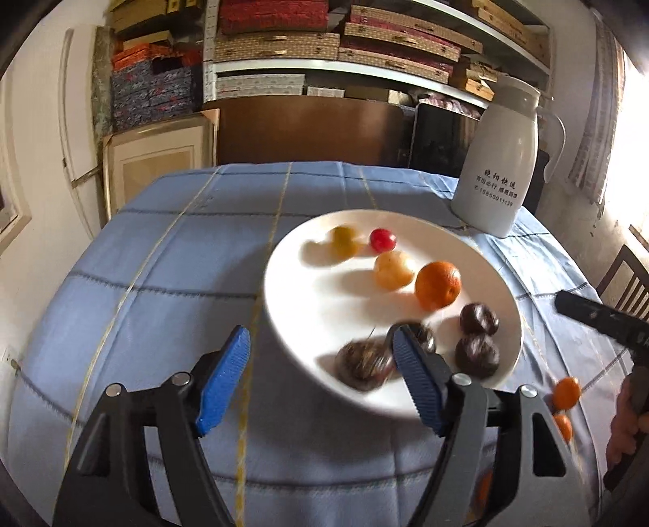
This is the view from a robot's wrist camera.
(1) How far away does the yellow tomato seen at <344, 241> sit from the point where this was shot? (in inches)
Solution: 10.6 in
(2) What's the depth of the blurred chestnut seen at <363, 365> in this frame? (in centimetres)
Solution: 15.2 cm
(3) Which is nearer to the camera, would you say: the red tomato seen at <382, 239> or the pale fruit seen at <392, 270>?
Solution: the pale fruit
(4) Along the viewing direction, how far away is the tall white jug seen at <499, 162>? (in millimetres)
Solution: 311 mm
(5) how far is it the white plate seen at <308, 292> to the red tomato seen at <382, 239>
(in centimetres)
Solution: 10.9 cm
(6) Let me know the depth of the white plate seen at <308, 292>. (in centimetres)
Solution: 23.4 cm
